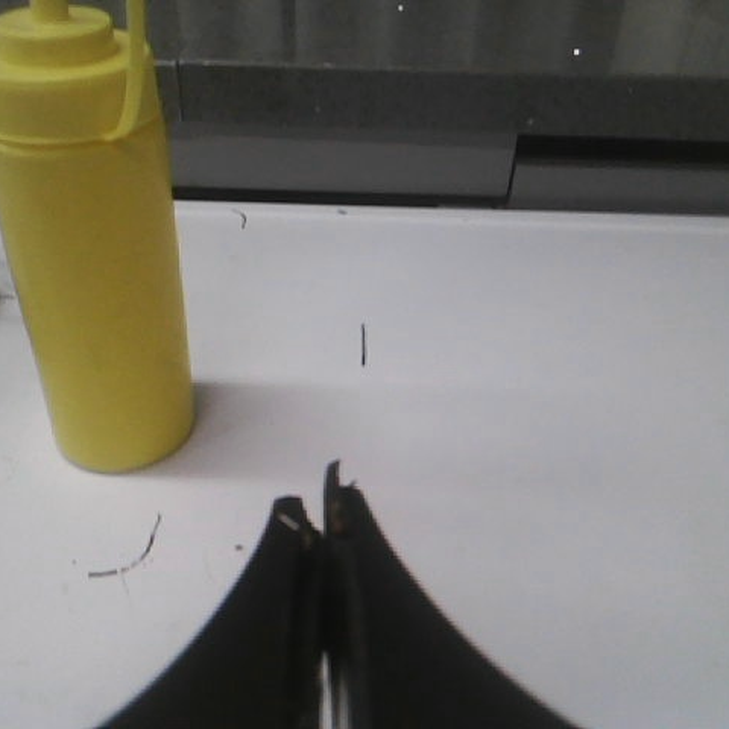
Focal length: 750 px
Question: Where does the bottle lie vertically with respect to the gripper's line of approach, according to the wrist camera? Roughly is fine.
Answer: From the hand camera's perspective, the bottle is offset from the gripper centerline by 1 cm up.

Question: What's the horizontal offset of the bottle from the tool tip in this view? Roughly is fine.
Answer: Seen from the wrist camera, the bottle is offset from the fingertips by 8 cm left.

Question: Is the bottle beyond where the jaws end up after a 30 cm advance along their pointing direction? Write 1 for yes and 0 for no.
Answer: 0

